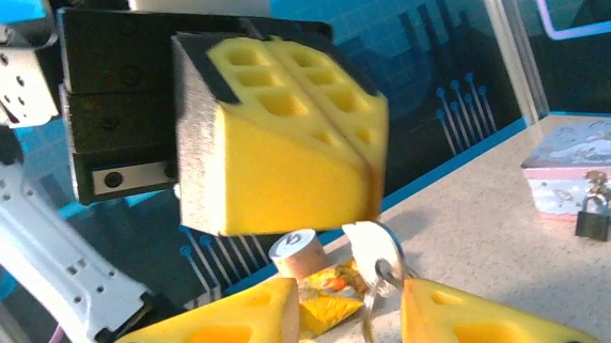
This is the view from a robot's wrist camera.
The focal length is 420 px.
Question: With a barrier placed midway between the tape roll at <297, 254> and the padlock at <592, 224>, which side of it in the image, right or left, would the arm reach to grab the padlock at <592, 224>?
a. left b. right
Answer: b. right

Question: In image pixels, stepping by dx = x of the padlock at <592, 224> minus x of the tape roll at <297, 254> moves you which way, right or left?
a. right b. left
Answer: a. right

